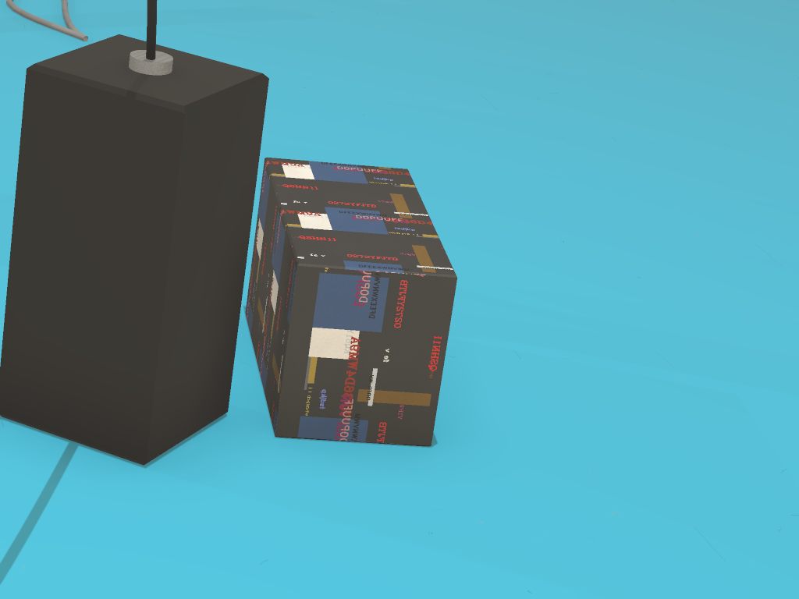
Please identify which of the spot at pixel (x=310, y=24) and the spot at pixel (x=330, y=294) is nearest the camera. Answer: spot at pixel (x=330, y=294)
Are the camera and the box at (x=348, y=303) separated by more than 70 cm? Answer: yes
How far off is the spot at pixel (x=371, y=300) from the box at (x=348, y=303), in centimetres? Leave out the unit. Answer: 1.0
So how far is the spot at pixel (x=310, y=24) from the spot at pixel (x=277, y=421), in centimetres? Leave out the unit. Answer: 64.5
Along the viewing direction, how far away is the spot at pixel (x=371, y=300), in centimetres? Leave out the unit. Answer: 103.0
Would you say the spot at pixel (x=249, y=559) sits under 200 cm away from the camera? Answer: yes
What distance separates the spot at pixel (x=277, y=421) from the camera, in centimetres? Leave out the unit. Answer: 104.4
